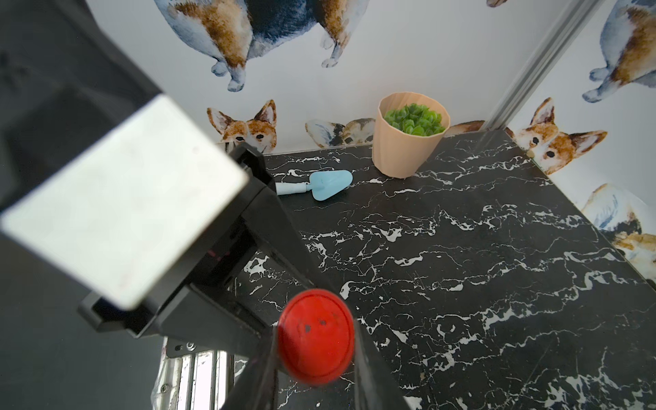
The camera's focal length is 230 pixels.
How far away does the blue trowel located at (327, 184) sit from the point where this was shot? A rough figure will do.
About 470mm.

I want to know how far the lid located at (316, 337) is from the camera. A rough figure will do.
About 87mm.

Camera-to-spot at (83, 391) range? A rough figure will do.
About 293mm.

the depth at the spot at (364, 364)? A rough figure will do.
About 77mm.

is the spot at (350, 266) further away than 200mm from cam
Yes.

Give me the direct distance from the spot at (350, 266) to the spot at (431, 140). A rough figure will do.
About 250mm.

